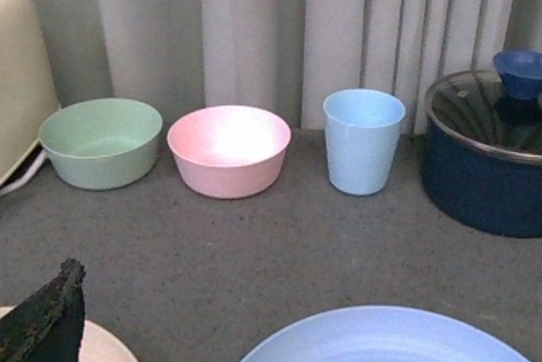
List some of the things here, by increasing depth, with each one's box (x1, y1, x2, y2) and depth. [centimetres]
light blue cup: [323, 88, 406, 195]; 55.6 cm
pink bowl: [168, 106, 291, 199]; 64.9 cm
green bowl: [38, 98, 163, 191]; 66.3 cm

